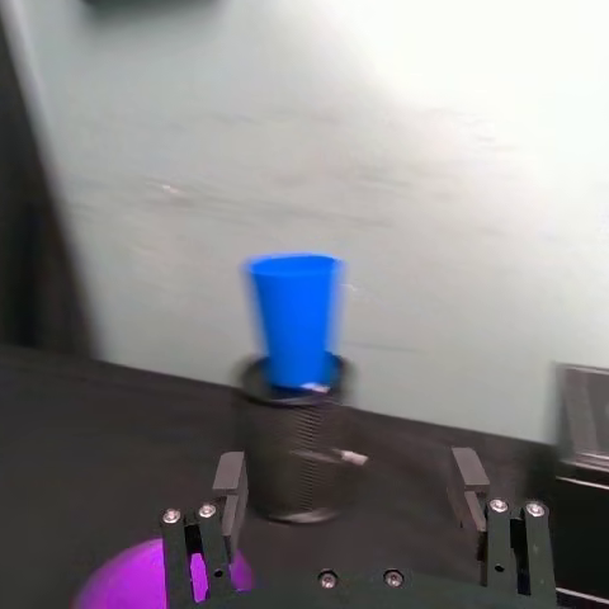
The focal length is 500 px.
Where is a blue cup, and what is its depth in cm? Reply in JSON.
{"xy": [296, 284], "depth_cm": 30.5}
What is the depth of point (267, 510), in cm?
35.1
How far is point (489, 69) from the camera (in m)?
0.583
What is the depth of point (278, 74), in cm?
69.8
